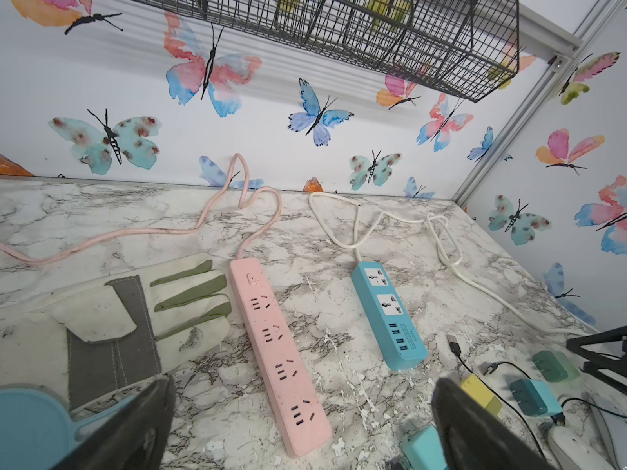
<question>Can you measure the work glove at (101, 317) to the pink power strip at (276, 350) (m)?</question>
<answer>0.19 meters</answer>
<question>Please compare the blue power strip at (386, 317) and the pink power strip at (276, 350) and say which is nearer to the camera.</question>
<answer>the pink power strip</answer>
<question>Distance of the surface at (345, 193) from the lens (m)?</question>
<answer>0.70 meters</answer>
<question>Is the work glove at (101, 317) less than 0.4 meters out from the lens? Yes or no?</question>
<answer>yes</answer>
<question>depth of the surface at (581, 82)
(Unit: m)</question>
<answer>0.66 meters</answer>
